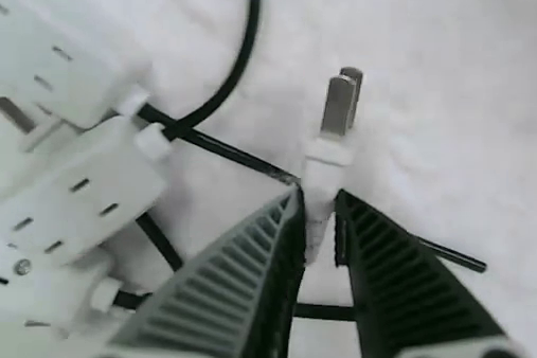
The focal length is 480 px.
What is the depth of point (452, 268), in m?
0.174
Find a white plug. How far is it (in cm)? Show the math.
Pixel: (69, 63)
Edge pixels: (28, 101), (91, 9)
Span in pixels = sqrt((91 - 28)**2 + (101 - 9)**2) = 112 px
True span ~ 3.4 cm
Distance = focal length * true span / span in pixels = 480 * 3.4 / 112 = 14.6 cm
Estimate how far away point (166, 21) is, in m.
0.152
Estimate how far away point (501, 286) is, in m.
0.177
